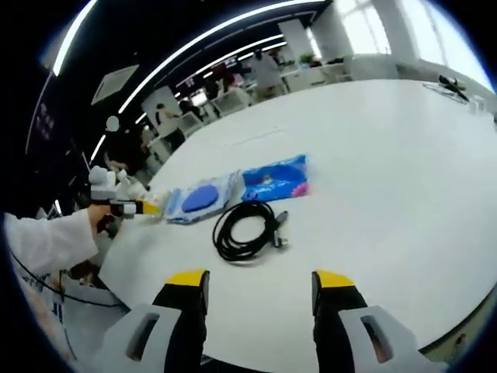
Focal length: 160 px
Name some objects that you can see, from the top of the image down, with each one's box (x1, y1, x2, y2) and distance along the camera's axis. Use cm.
1. green potted plant: [299, 53, 315, 66]; 241.1 cm
2. white office chair: [212, 89, 249, 117]; 223.4 cm
3. white office chair: [176, 112, 203, 138]; 259.0 cm
4. blue plastic packet: [242, 155, 308, 201]; 29.9 cm
5. blue and white packet: [164, 172, 239, 225]; 35.4 cm
6. coiled black cable: [212, 201, 286, 262]; 22.6 cm

